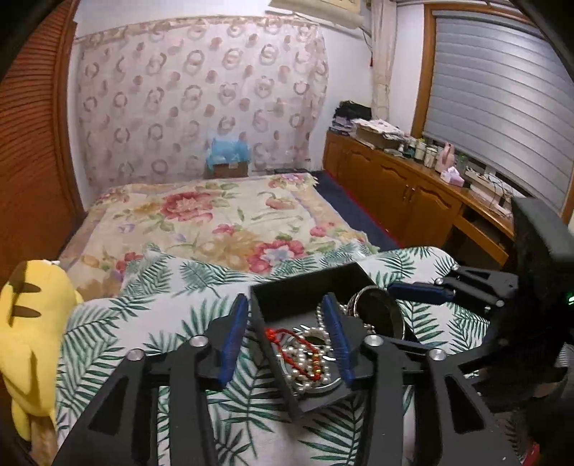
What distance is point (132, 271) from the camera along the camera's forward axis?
0.57 meters

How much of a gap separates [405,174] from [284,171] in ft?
3.73

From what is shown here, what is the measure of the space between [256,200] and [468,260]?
59.66 inches

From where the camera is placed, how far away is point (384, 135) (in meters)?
1.38

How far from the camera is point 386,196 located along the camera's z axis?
1.50m

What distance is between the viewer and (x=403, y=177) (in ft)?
4.36

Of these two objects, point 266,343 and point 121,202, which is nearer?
point 266,343

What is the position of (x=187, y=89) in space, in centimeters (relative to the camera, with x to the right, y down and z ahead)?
(-81.3, -125.6, 133.3)

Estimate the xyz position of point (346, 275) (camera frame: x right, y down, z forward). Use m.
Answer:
(0.068, 0.036, 0.248)

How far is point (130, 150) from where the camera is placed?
1.40 metres

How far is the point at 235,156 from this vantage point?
1758mm

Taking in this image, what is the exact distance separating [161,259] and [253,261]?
0.969ft

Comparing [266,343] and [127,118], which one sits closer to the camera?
[266,343]

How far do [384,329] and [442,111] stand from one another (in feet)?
6.38

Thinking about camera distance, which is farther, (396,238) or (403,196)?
(396,238)

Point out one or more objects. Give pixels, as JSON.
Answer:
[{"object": "yellow plush toy", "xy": [29, 330]}]

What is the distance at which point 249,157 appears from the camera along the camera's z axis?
6.232 feet

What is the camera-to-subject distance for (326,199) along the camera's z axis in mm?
1177
